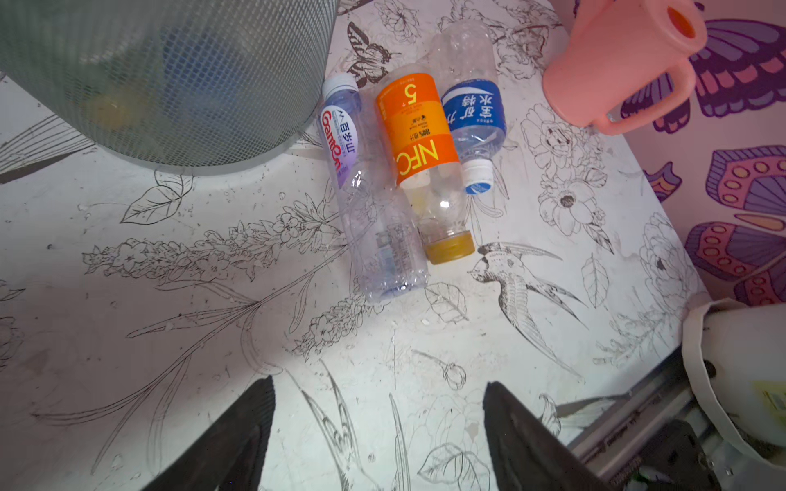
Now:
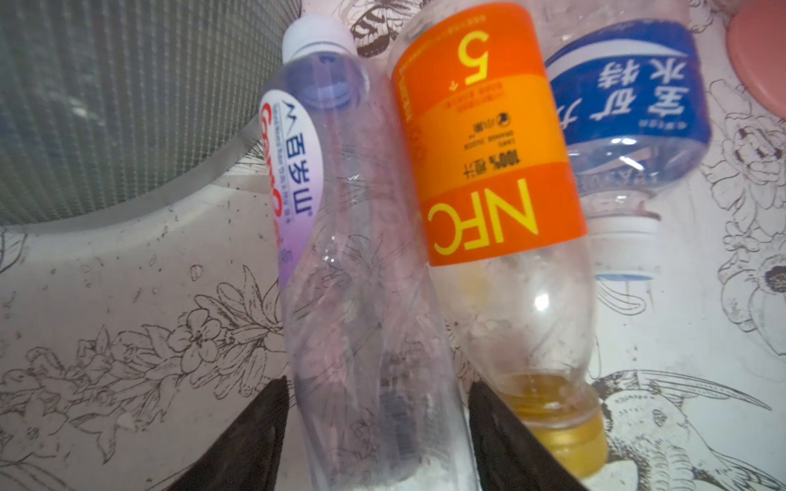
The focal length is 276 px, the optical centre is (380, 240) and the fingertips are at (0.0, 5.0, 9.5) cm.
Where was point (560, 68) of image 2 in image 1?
[447, 98]
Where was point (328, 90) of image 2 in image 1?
[354, 105]
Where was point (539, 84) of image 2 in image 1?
[437, 104]
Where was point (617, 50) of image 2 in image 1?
[467, 91]
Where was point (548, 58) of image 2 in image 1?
[442, 94]
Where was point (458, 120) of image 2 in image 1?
[406, 118]
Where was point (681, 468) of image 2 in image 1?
[521, 284]
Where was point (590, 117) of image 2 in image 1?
[460, 118]
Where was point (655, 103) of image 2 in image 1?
[481, 112]
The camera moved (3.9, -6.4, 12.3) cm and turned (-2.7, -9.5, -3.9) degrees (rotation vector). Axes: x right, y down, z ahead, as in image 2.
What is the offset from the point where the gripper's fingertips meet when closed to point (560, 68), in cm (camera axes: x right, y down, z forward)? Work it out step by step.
Same point in image 1: (447, 98)
Lens distortion: small
Corrected for the turn = (447, 98) rotated by (2.7, 9.5, 3.9) degrees = (512, 79)
Shift in x = 512 - 560 = -48 px
Pixels from centre = 512 - 380 = 132 px
Depth = (focal length * move right - pixels from centre * move ahead) / shift = (276 * 3.9 - 132 * 12.3) / (-48) = (1076.4 - 1623.6) / (-48) = -547.2 / (-48) = 11.4 cm
Right of the camera: about 7.5 cm
Down from the camera: about -6.7 cm
From the fingertips = (right, down, depth) - fingertips = (7.5, -6.7, 11.4) - (0.0, 5.0, 9.5) = (7.5, -11.7, 1.9) cm
Would closing now pinch that exact spot? no
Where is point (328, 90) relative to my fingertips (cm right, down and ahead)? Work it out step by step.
Same point in image 1: (354, 105)
Lens distortion: small
Corrected for the turn = (354, 105) rotated by (2.7, 9.5, 3.9) degrees = (410, 88)
Shift in x = 410 - 328 = 82 px
Pixels from centre = 410 - 380 = 30 px
Depth = (focal length * move right - pixels from centre * move ahead) / shift = (276 * 3.9 - 30 * 12.3) / 82 = (1076.4 - 369) / 82 = 707.4 / 82 = 8.6 cm
Right of the camera: about -1.6 cm
Down from the camera: about -4.4 cm
From the fingertips = (right, down, depth) - fingertips = (-1.6, -4.4, 8.6) - (0.0, 5.0, 9.5) = (-1.6, -9.4, -0.9) cm
Would closing now pinch that exact spot? no
